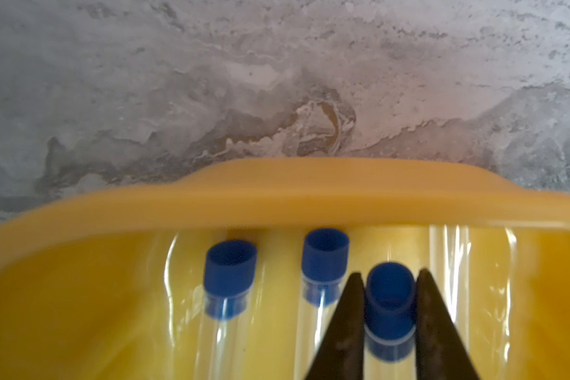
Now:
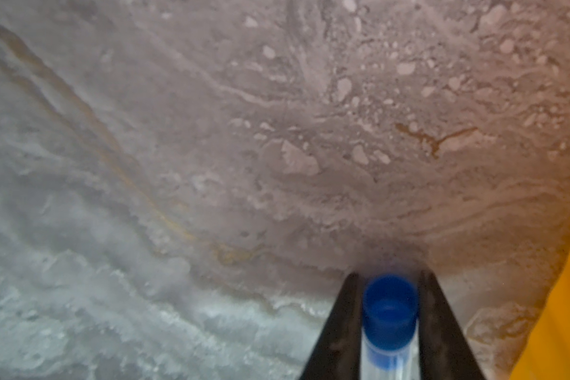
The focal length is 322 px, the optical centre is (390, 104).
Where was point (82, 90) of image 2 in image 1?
out of view
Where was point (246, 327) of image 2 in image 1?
out of view
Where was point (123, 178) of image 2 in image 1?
out of view
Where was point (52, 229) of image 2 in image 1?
out of view
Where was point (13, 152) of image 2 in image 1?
out of view
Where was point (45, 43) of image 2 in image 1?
out of view
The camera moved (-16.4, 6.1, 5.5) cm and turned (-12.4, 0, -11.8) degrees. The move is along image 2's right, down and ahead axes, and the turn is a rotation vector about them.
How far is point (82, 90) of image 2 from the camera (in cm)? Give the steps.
Match in image 1: out of view, so can't triangulate
Depth ≈ 7.2 cm
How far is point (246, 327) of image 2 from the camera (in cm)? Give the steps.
Match in image 1: out of view, so can't triangulate
Depth ≈ 9.8 cm
